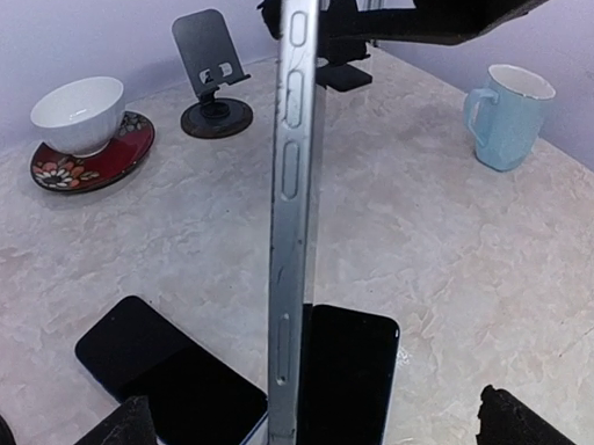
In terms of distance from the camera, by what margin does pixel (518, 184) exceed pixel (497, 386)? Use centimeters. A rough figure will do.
17
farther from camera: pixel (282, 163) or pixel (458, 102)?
pixel (458, 102)
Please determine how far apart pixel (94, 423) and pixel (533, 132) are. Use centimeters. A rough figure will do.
50
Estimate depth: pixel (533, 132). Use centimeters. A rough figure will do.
40
